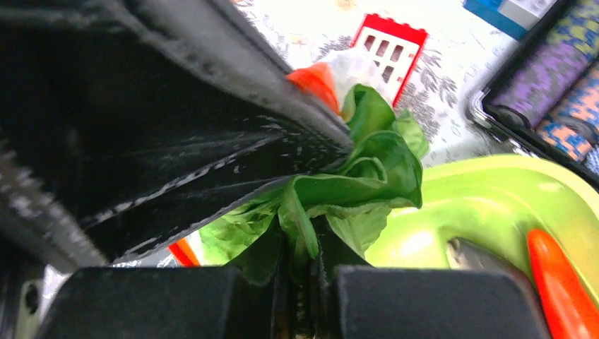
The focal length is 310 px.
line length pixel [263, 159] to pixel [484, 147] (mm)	278
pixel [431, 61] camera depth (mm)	310
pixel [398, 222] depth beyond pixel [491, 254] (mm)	53
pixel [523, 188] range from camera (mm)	233
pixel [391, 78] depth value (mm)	284
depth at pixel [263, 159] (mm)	90
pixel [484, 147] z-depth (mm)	294
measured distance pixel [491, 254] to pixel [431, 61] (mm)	192
